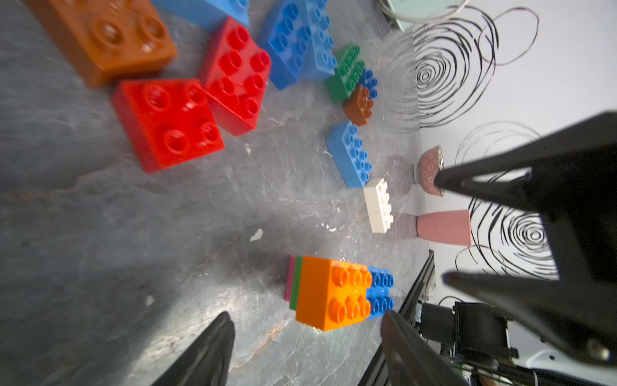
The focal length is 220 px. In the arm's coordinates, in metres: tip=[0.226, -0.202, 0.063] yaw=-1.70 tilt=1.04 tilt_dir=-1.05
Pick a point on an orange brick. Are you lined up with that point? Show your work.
Orange brick: pixel (330, 294)
Where the gripper would land if it went straight down: (231, 291)
Gap right in the image ≈ 0.018 m
Gap up in the image ≈ 0.004 m
Image right, in the arm's axes = (cos(yaw), sin(yaw)) = (cos(-1.70), sin(-1.70)) = (-0.129, -0.992)
Image up, in the arm's axes = (-sin(yaw), cos(yaw)) = (0.992, -0.129)
Move = gap right × image right + gap up × image up = 0.018 × (-0.129, -0.992) + 0.004 × (0.992, -0.129) = (0.002, -0.018) m
Target = tip + move = (0.226, -0.202) + (0.002, -0.018) = (0.228, -0.220) m
Length of the move = √(0.002² + (-0.018)²) = 0.018 m
Lined up (within 0.02 m)? 0.018 < 0.02, so yes
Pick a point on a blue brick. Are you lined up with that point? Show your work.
Blue brick: pixel (381, 294)
Where the gripper would land if it went straight down: (231, 291)
Gap right in the image ≈ 0.092 m
Gap up in the image ≈ -0.015 m
Image right, in the arm's axes = (cos(yaw), sin(yaw)) = (cos(-1.70), sin(-1.70)) = (-0.129, -0.992)
Image up, in the arm's axes = (-sin(yaw), cos(yaw)) = (0.992, -0.129)
Move = gap right × image right + gap up × image up = 0.092 × (-0.129, -0.992) + (-0.015) × (0.992, -0.129) = (-0.027, -0.089) m
Target = tip + move = (0.226, -0.202) + (-0.027, -0.089) = (0.199, -0.291) m
Length of the move = √((-0.027)² + (-0.089)²) = 0.093 m
Lined up (within 0.02 m)? 0.093 ≥ 0.02, so no
